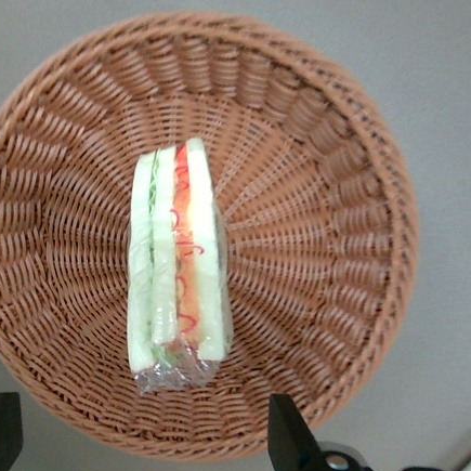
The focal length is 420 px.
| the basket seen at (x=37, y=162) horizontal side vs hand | Left. |
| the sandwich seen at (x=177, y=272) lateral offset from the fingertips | Right by 0.01 m. |
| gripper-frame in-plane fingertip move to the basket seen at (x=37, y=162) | Left by 0.09 m, up by 0.10 m. |
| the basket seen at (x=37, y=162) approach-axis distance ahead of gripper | 0.15 m. |
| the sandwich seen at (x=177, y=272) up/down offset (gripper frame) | Up by 0.04 m. |
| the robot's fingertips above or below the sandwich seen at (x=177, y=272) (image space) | Below. |
